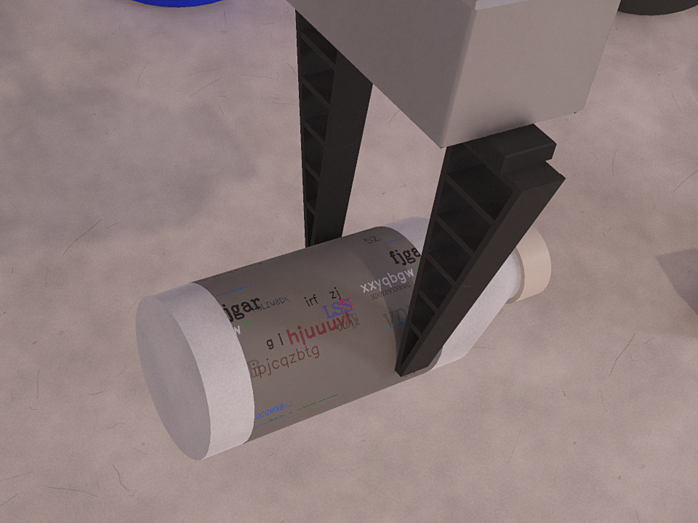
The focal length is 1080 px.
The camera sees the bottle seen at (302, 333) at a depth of 0.34 m.
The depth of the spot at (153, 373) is 0.36 m.
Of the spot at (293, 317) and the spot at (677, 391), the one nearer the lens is the spot at (293, 317).
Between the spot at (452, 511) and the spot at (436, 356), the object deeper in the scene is the spot at (452, 511).
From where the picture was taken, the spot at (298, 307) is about 0.34 m away.
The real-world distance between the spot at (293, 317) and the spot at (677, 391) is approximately 0.27 m.
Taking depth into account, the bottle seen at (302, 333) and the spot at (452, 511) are 0.19 m apart.
